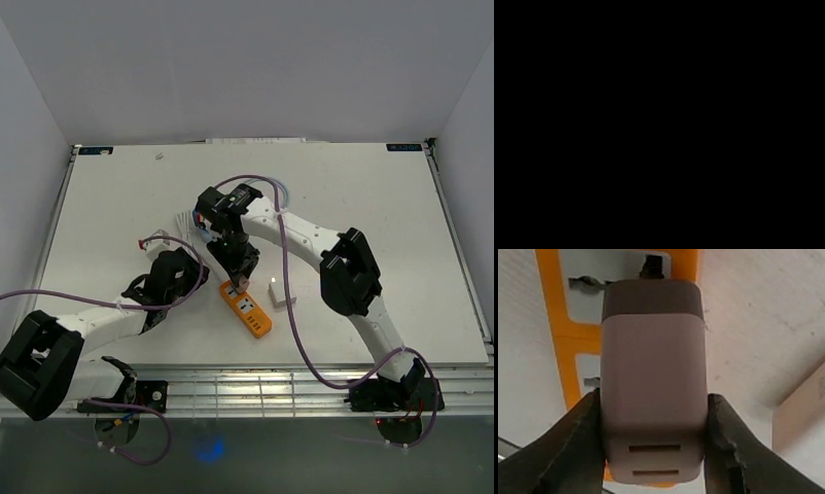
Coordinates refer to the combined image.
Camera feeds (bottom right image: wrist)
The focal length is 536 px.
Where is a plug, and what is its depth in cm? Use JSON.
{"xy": [652, 367], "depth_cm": 12.9}
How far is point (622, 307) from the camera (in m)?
0.138
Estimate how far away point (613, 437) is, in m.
0.126
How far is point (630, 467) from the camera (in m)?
0.139
